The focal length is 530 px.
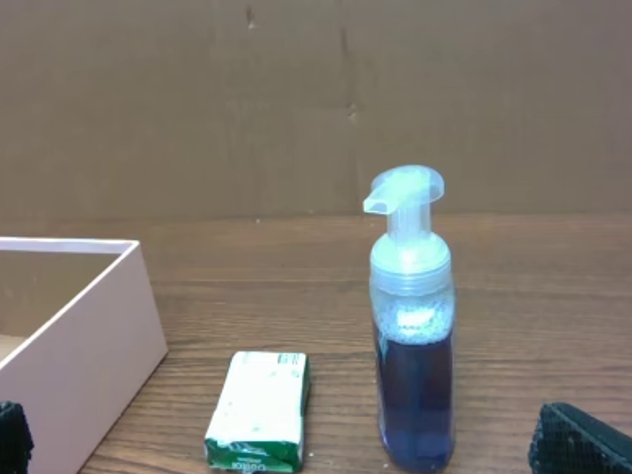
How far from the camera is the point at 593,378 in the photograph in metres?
0.370

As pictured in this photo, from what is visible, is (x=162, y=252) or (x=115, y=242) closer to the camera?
(x=115, y=242)

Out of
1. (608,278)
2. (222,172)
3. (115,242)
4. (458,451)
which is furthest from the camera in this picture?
(222,172)

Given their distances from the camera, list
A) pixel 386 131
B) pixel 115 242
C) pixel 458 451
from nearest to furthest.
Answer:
1. pixel 458 451
2. pixel 115 242
3. pixel 386 131

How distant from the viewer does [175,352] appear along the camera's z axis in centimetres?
43.3

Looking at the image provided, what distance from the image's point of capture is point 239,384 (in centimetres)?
34.9

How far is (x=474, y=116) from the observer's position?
0.570m

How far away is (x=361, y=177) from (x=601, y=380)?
0.335 metres

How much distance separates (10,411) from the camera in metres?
0.087

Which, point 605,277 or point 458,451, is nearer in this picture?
point 458,451

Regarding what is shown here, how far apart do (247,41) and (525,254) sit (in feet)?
1.191

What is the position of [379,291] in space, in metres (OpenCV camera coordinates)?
(0.031, 0.028, 0.271)

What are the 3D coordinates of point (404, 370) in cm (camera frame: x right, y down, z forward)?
(4.5, 6.9, 27.9)

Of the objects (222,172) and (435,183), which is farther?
(222,172)

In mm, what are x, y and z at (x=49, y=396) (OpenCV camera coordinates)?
(-155, 93, 294)

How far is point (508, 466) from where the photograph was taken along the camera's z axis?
0.311 metres

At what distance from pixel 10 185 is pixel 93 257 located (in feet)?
1.390

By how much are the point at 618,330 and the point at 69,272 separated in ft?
1.408

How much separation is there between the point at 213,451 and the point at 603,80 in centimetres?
49.2

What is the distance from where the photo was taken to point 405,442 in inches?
11.83

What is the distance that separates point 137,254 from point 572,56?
44.5cm

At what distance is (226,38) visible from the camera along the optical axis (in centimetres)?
57.8

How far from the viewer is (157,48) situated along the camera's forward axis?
596 mm
